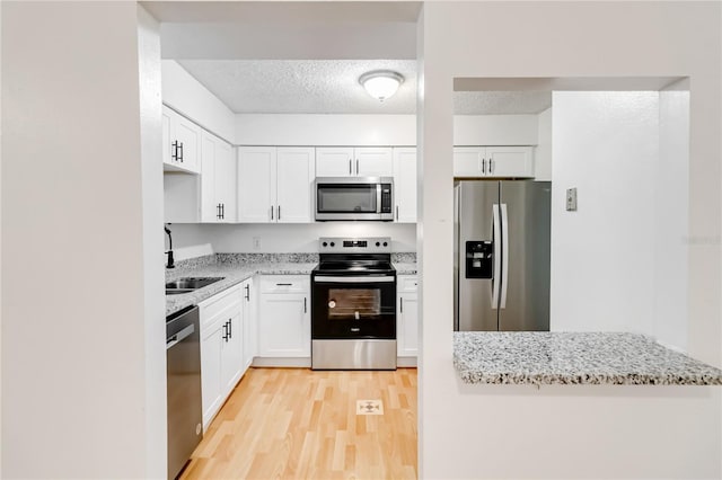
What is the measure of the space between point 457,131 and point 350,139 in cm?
104

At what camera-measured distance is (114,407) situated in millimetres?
1128

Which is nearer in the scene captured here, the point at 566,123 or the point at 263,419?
the point at 566,123

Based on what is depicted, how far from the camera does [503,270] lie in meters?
2.87

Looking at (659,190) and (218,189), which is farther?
(218,189)

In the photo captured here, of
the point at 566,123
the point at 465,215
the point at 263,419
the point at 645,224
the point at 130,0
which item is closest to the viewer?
the point at 130,0

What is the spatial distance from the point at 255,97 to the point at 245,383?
2.36 meters

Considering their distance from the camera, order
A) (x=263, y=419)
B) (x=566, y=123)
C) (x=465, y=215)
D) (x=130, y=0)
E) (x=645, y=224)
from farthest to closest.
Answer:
(x=465, y=215), (x=263, y=419), (x=566, y=123), (x=645, y=224), (x=130, y=0)

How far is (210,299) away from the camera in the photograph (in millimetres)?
2236

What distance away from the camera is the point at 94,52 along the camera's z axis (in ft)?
3.62

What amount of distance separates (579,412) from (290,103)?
2962mm

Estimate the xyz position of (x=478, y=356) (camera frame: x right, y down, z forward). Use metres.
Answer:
(0.36, 0.36, 1.12)

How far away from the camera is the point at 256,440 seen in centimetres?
216

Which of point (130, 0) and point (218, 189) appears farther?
point (218, 189)

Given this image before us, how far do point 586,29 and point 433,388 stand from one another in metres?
1.20

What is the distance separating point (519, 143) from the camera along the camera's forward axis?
3.50 m

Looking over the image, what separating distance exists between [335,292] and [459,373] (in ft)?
7.14

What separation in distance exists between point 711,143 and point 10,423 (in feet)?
7.66

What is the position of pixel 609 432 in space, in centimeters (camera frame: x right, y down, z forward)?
(75, 58, 110)

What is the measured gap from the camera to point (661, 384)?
107 centimetres

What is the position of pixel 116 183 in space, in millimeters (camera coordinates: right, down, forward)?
(-752, -175, 1114)

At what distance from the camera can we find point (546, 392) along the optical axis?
111 cm

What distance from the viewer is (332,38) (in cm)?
149
